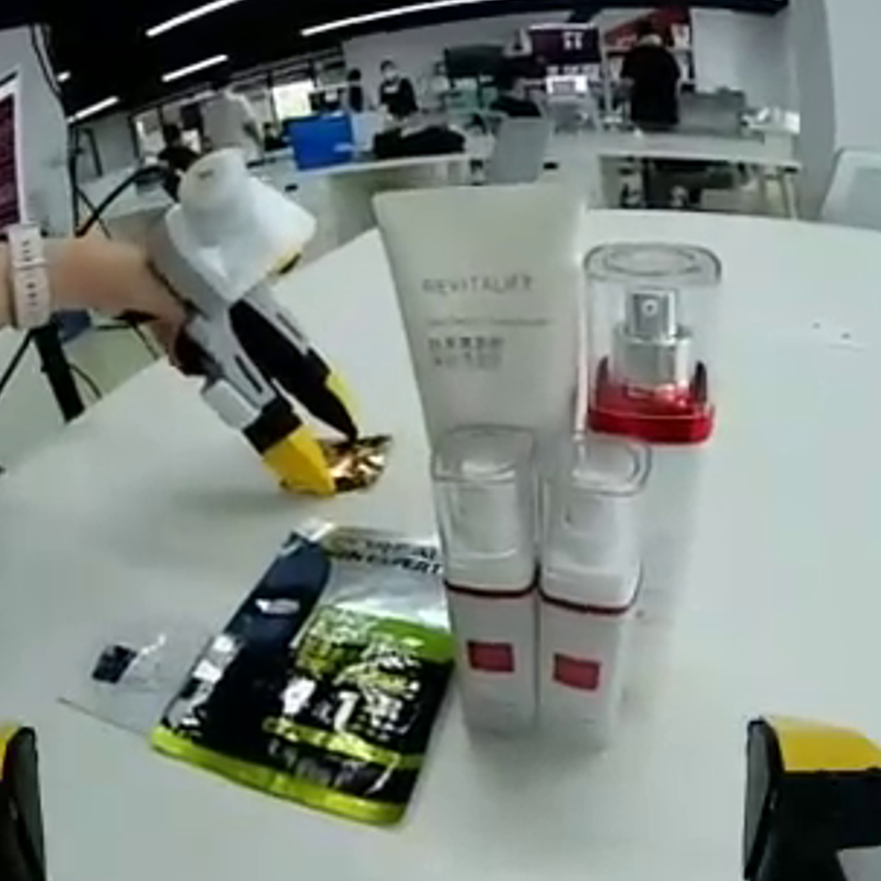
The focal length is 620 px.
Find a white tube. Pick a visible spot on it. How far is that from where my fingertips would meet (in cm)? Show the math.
Where the fingertips would meet: at (444, 711), depth ≈ 12.8 cm
White tube: at (481, 257), depth ≈ 16.1 cm
Forward = object depth - fingertip depth = 16.1 - 12.8 = 3.3 cm
Right of the fingertips ≈ 1.3 cm
Down from the fingertips ≈ -11.1 cm
Straight-line distance = sqrt(forward^2 + right^2 + down^2) = sqrt(3.3^2 + 1.3^2 + (-11.1)^2) = 11.7 cm
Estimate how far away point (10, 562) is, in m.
0.36
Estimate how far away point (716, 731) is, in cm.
19.4
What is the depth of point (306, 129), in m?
2.54
